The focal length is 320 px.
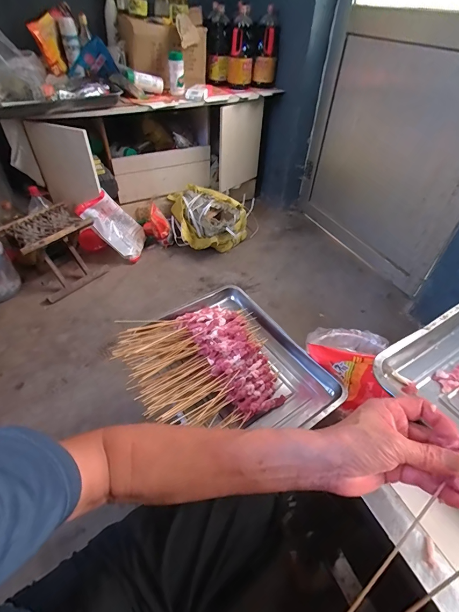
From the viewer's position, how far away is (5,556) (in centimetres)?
22.2

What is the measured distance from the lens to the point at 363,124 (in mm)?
1322

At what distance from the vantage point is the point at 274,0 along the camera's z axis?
4.133 feet

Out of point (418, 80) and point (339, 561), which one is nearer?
point (339, 561)

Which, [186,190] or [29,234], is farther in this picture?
[186,190]

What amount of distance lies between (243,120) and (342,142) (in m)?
0.454

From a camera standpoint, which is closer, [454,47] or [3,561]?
[3,561]

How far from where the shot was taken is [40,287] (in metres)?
1.230

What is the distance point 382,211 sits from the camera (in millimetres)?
1396

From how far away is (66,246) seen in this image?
1.218m

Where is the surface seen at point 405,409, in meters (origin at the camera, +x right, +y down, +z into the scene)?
(0.171, 0.101, 0.323)

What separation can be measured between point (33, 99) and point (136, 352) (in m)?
1.070

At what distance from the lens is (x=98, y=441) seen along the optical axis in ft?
1.098

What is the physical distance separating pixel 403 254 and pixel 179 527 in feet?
4.226

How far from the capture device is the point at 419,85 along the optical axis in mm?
1096

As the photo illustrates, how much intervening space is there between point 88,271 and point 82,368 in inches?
17.53

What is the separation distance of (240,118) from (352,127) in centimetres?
48.7

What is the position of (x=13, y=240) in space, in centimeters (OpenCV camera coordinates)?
(-80.2, -24.3, 115.4)

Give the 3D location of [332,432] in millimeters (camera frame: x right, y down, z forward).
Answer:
(95, 118, 306)

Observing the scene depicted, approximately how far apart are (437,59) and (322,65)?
0.478 metres

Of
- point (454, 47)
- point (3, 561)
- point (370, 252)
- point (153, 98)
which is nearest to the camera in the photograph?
point (3, 561)

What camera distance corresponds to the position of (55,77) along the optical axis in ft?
4.070

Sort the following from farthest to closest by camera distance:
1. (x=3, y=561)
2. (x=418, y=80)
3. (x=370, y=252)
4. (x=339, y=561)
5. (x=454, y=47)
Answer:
(x=370, y=252) → (x=418, y=80) → (x=454, y=47) → (x=339, y=561) → (x=3, y=561)
